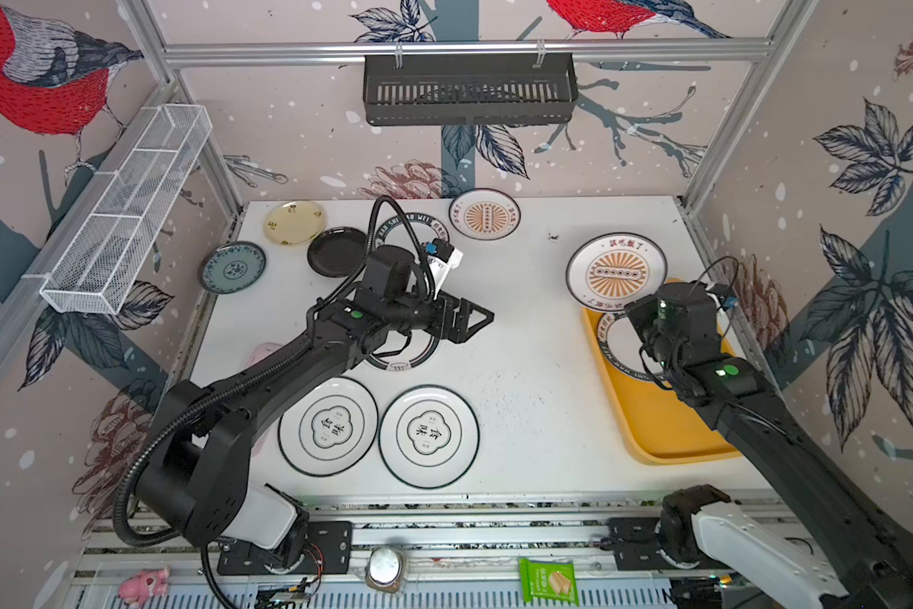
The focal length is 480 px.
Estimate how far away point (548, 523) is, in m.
0.778
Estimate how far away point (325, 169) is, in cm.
119.6
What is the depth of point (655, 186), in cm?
122.7
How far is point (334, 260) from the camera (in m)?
1.100
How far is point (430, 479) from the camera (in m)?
0.796
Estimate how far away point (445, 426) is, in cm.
86.3
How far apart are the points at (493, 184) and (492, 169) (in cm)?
4.8
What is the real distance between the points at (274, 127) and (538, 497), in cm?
92.9
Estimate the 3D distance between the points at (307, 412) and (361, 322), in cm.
35.5
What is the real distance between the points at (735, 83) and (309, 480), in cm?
114.5
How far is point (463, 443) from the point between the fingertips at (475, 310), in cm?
24.3
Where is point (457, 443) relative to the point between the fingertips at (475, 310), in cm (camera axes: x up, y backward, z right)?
-23.9, -3.3, -2.9
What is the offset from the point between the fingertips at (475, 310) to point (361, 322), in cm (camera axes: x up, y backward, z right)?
0.9, 18.2, -16.3
